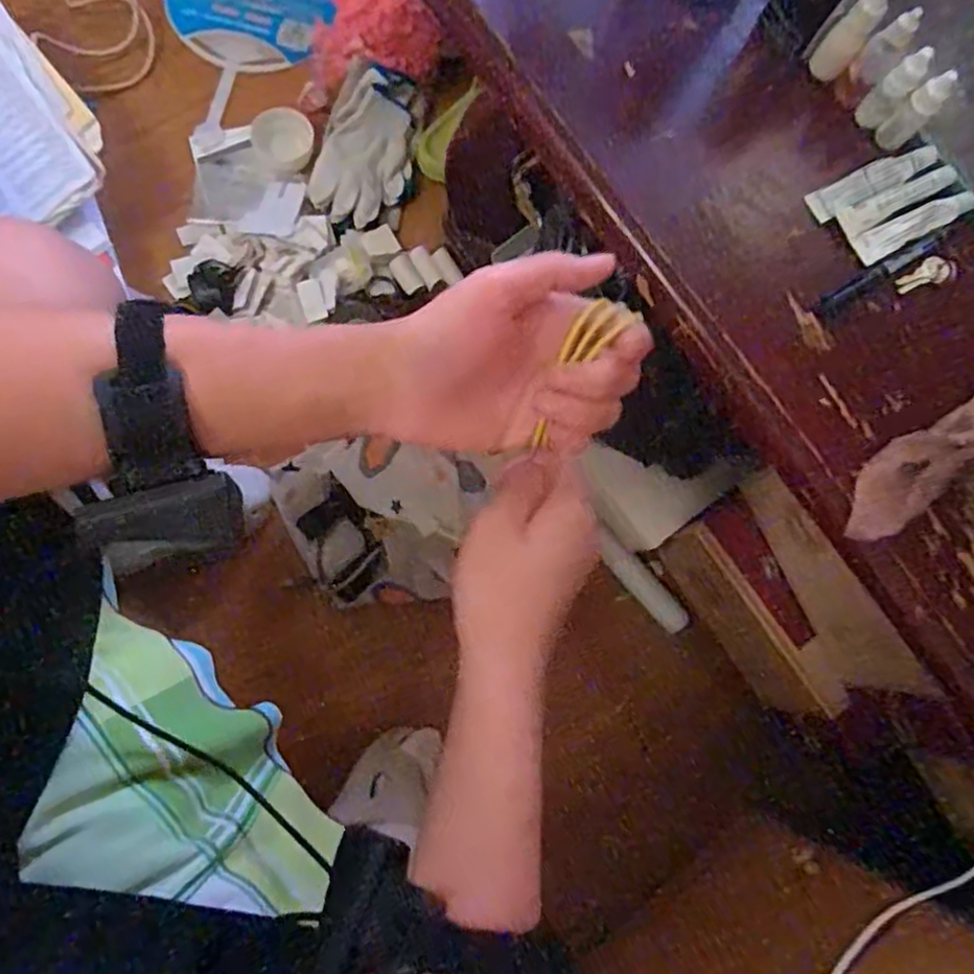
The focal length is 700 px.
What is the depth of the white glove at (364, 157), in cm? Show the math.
Edges: (391, 71), (341, 232)
Real size parallel to the image plane ≈ 24.3 cm
Size in the image = √((391 - 341)² + (232 - 71)²) = 169 px
Depth = focal length · real size / size in the image = 700 · 24.3 / 169 = 100.7 cm
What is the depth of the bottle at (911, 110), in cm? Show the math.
Edges: (956, 71), (881, 148)
Real size parallel to the image plane ≈ 7.5 cm
Size in the image = √((956 - 881)² + (148 - 71)²) = 107 px
Depth = focal length · real size / size in the image = 700 · 7.5 / 107 = 49.1 cm
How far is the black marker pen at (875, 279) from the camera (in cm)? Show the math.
Edges: (814, 315), (943, 234)
Real size parallel to the image plane ≈ 10.8 cm
Size in the image = √((943 - 814)² + (315 - 234)²) = 152 px
Depth = focal length · real size / size in the image = 700 · 10.8 / 152 = 49.7 cm
